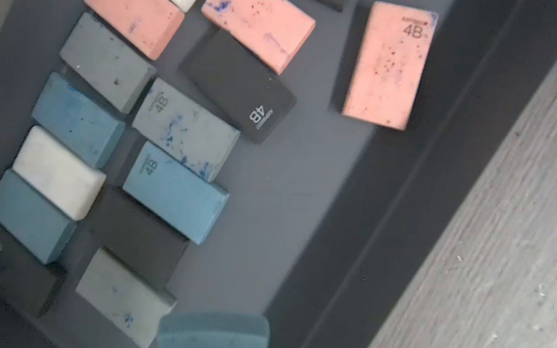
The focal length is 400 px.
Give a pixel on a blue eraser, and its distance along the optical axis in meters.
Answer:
(214, 338), 0.080 meters

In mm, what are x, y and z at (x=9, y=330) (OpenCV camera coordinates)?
(-136, 74, 182)

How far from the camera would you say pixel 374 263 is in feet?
0.594

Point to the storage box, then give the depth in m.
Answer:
[307,220], 0.182 m

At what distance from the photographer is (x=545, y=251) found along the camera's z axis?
7.07 inches

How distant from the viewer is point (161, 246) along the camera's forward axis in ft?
0.583

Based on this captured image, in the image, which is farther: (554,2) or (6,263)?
(6,263)

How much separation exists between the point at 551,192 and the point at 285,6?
0.412ft

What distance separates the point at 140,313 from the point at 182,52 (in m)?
0.117

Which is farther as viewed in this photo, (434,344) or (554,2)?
(434,344)

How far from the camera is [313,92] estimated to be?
7.07 inches

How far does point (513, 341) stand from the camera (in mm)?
181

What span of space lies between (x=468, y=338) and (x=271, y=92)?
12.4 cm

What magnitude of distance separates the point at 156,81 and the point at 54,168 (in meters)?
0.066

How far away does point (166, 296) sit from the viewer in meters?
0.185

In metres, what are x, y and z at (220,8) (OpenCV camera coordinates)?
(-0.026, -0.068, 0.171)

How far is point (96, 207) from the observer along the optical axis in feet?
0.612

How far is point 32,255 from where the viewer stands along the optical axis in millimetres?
183
